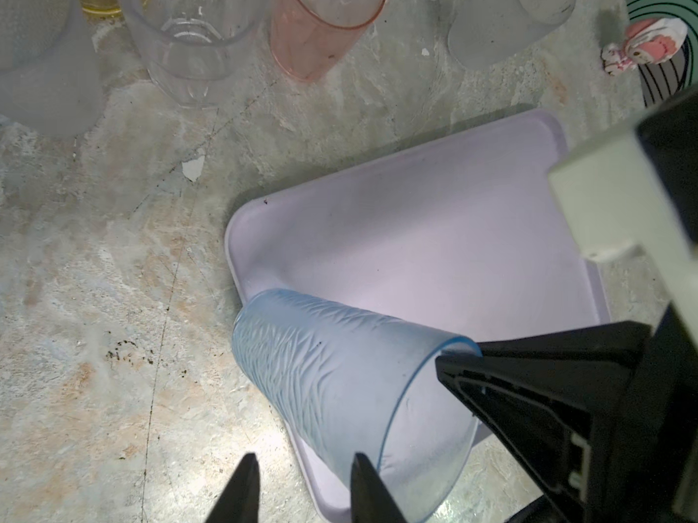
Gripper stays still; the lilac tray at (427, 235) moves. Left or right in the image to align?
left
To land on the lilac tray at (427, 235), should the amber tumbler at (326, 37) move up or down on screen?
down
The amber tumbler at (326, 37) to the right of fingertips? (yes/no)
Yes
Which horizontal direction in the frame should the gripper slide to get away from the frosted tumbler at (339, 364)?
left
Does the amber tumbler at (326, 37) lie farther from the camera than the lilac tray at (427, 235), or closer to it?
closer
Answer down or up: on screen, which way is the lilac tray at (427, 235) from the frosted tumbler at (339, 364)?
up
